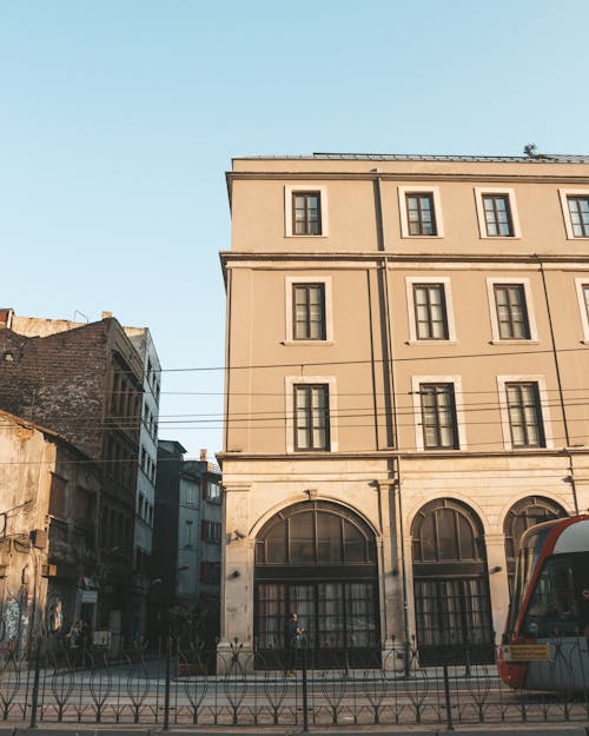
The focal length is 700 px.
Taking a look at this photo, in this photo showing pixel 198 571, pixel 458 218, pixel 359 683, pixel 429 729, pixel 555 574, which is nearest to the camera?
pixel 429 729

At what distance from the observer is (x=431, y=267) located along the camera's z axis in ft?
82.4

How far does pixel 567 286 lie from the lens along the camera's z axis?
25.2m

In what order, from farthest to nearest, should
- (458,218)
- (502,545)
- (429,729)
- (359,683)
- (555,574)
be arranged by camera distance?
(458,218), (502,545), (359,683), (555,574), (429,729)

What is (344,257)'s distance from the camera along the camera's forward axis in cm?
2497

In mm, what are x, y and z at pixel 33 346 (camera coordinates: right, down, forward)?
(-12255, -996, 32750)

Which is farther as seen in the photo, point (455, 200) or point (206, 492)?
point (206, 492)

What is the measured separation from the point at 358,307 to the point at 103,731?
57.1ft

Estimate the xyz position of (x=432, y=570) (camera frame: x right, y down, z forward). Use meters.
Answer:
(4.31, 6.31, 21.72)

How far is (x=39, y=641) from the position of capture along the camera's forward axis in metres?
10.4

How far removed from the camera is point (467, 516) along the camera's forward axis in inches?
879

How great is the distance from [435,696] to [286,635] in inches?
337

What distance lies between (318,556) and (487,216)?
14.0m

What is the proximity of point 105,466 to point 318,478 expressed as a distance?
14568mm

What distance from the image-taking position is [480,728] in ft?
32.0

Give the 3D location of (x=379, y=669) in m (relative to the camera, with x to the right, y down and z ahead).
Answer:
(2.50, 8.82, 20.39)

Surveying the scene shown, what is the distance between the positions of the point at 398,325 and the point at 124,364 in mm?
17402

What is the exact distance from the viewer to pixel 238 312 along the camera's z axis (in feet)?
79.7

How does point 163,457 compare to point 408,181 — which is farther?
point 163,457

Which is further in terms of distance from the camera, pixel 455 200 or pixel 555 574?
pixel 455 200

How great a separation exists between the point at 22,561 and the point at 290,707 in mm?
14520

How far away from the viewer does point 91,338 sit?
32875 mm

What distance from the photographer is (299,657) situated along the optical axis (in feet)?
65.9
